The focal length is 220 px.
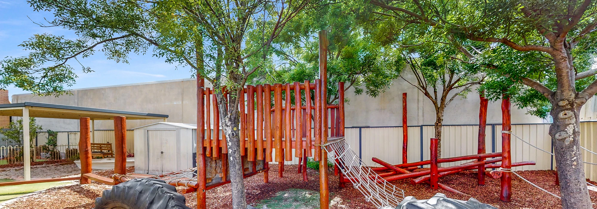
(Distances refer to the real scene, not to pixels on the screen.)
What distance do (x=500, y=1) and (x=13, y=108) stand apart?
402 inches

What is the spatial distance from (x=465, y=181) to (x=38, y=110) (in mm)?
11028

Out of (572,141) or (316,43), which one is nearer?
(572,141)

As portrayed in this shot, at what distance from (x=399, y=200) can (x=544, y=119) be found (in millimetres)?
6088

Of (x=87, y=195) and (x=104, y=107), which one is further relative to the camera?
(x=104, y=107)

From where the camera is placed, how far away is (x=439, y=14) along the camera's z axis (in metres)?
3.13

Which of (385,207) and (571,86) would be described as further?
(571,86)

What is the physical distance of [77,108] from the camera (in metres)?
6.57

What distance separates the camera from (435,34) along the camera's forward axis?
312cm

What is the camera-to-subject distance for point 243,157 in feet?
13.4

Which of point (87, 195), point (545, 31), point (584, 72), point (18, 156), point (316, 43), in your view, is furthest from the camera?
point (18, 156)

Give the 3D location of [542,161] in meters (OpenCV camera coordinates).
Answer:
(6.80, 1.60, 6.08)

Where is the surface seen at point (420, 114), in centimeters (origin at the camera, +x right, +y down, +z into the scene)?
(421, 33, 750)

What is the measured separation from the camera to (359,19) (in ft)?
11.6

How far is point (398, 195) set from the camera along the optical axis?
3.65 metres

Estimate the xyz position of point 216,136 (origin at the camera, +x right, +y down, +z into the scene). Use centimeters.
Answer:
(-129, 50, 342)

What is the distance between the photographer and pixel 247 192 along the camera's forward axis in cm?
449

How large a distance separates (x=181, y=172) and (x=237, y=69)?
3.09m

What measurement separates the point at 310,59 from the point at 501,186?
5.17 metres

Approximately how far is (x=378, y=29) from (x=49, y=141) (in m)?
14.7

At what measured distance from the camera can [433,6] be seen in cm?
310

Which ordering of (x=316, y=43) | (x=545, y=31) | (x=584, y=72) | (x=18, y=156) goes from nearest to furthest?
(x=545, y=31)
(x=584, y=72)
(x=316, y=43)
(x=18, y=156)

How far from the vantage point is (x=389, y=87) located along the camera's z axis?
7.57 m
